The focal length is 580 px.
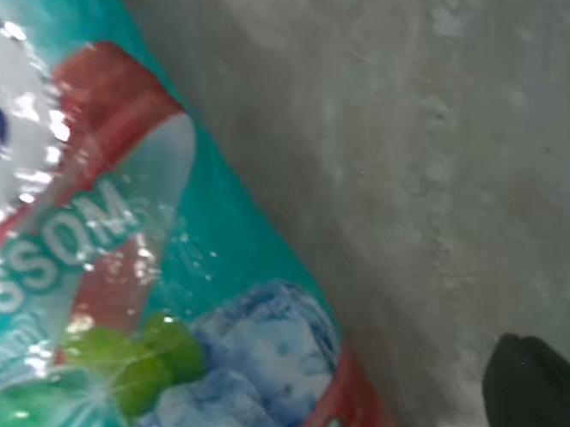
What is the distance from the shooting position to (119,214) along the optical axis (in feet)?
0.369

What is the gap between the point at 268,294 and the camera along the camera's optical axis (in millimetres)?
118

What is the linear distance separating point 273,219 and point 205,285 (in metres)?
0.020

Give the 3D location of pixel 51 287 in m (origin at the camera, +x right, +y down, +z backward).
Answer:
(-0.048, 0.014, -0.115)

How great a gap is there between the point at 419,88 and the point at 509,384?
50 mm

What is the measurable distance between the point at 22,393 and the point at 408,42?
0.103 meters

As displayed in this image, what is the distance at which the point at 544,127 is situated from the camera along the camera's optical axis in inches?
4.63

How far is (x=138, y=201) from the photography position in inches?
4.42

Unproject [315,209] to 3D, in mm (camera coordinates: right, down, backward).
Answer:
(6, -1, -123)

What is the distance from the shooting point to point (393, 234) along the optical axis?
124 millimetres

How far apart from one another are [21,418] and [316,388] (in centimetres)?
6.1

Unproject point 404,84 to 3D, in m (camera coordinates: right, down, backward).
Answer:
(0.023, -0.024, -0.117)

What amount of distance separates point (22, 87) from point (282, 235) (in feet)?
0.199

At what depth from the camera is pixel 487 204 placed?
121 millimetres

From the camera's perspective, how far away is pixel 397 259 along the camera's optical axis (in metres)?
0.125

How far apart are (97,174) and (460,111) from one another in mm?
71

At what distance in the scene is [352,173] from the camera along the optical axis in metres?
0.122

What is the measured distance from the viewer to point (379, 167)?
121mm
